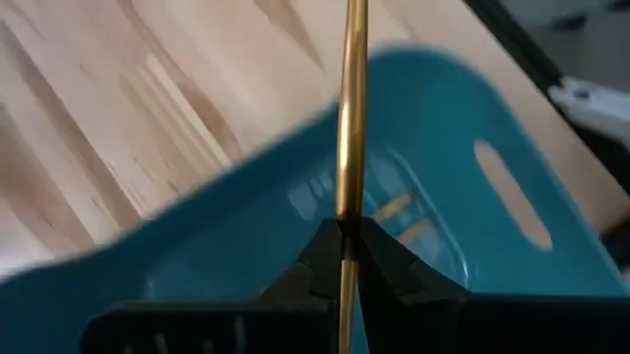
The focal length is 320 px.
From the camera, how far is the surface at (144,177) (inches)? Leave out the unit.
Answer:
10.5
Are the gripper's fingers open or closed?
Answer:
Closed
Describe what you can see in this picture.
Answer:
A black gripper is holding a thin, shiny gold-coloured rod upright in the middle of the view. Behind it is a blurry teal tray with a handle slot at one end, on a light wooden surface with streaky grain.
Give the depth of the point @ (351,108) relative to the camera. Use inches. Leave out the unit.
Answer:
3.9
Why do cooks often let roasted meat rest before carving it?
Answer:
Resting helps the meat hold on to its juices when it is cut.
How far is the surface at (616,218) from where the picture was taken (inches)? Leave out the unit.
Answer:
9.5
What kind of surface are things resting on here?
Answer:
They are on a light wooden surface with darker brown streaks.
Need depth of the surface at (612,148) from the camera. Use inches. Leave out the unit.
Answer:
9.6
